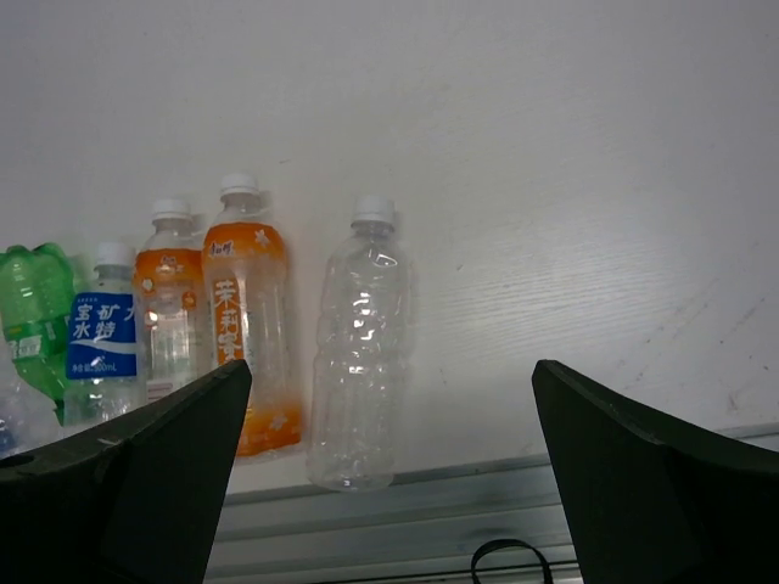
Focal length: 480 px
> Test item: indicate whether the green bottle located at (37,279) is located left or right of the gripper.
left
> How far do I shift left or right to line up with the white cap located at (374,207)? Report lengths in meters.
left 0.013 m
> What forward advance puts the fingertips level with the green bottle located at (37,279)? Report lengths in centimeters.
19.9 cm
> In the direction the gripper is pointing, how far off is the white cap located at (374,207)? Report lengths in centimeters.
22.4 cm
